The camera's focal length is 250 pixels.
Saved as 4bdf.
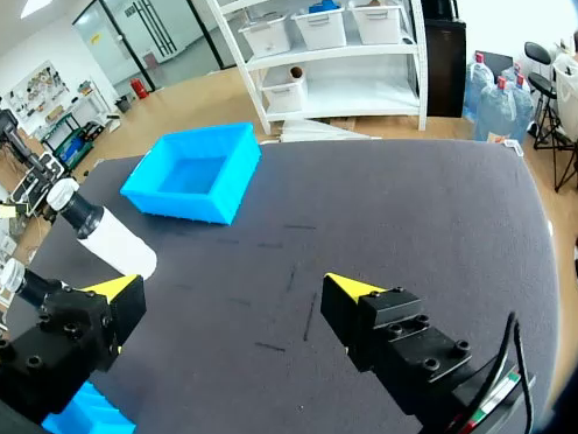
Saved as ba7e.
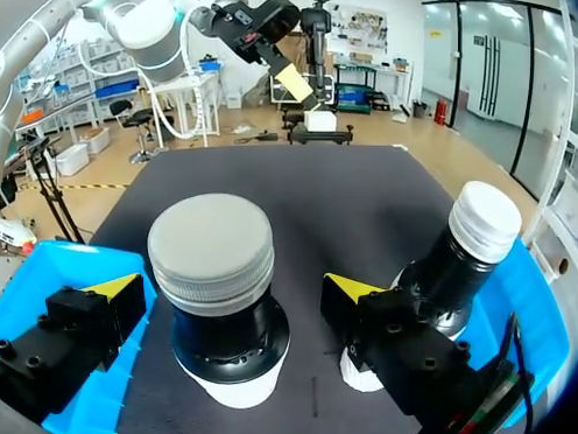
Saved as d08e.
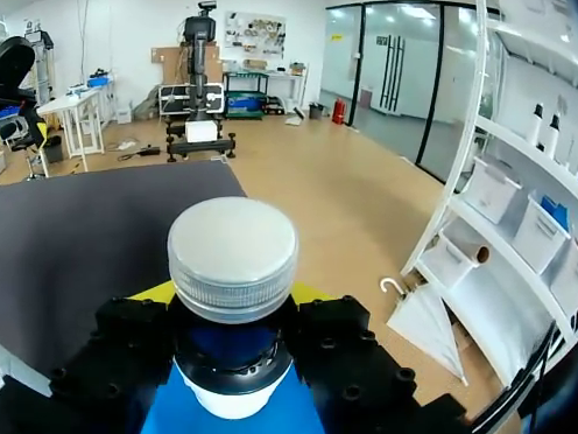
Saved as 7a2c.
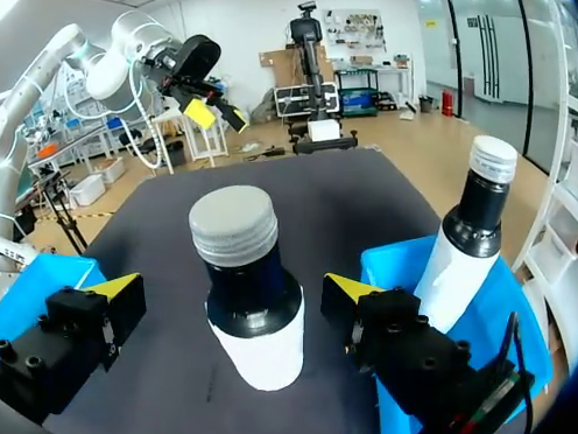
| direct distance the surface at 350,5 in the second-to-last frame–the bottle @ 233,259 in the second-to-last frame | 4820 millimetres. |
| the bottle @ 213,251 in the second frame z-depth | 70 millimetres. |
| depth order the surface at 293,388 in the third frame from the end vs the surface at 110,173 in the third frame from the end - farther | The surface at 110,173 in the third frame from the end. |
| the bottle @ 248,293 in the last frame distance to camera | 118 millimetres. |
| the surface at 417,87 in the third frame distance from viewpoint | 2687 millimetres. |
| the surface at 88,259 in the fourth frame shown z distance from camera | 254 millimetres. |
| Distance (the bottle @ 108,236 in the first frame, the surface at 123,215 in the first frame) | 226 millimetres. |
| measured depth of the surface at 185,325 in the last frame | 265 millimetres. |
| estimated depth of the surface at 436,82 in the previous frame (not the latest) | 2396 millimetres. |
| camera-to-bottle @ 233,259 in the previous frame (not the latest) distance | 70 millimetres. |
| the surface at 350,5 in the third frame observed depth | 3021 millimetres. |
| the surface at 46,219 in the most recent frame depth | 1942 millimetres. |
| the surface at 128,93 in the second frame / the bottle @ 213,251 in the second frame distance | 4372 millimetres. |
